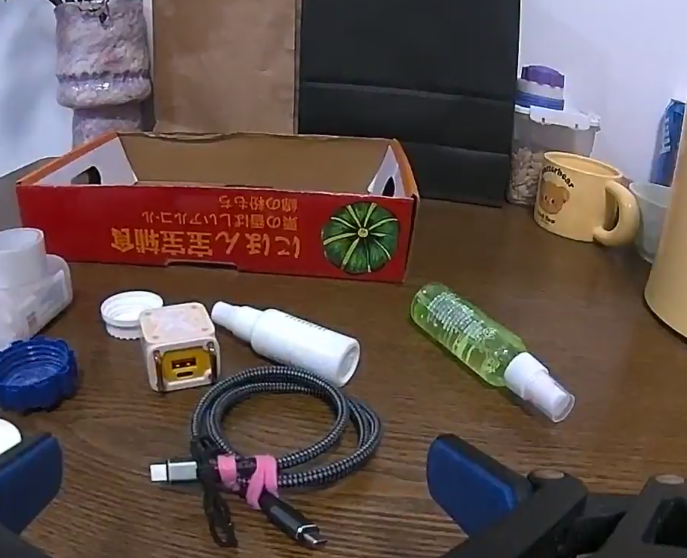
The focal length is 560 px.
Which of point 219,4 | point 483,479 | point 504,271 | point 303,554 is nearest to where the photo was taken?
point 483,479

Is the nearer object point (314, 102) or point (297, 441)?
point (297, 441)

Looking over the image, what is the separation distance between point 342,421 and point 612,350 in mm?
231

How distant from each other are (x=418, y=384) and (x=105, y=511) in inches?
7.36

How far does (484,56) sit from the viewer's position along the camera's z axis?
59.3cm

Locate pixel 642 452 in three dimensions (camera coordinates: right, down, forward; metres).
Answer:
(0.175, 0.094, 0.277)

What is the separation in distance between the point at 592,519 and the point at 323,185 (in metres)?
0.580

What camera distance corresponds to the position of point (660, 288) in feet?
1.390

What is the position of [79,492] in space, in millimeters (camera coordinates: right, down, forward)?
(-116, 97, 219)

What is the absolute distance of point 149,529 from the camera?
0.682 ft

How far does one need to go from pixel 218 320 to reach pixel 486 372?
16.7cm

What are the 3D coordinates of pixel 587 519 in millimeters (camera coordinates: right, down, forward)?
(43, 39, 83)

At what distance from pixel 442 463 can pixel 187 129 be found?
2.255 feet

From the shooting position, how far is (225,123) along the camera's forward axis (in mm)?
701

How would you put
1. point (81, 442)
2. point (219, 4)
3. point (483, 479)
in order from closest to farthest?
point (483, 479), point (81, 442), point (219, 4)

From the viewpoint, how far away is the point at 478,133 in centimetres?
63.0

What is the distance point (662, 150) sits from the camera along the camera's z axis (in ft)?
2.252

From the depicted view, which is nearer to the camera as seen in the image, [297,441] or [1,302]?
[297,441]

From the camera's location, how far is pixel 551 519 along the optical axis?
0.247 feet

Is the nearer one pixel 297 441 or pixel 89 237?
pixel 297 441

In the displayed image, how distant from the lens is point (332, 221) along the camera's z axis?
1.377 ft

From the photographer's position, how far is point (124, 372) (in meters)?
0.307

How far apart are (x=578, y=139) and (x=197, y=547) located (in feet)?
1.990
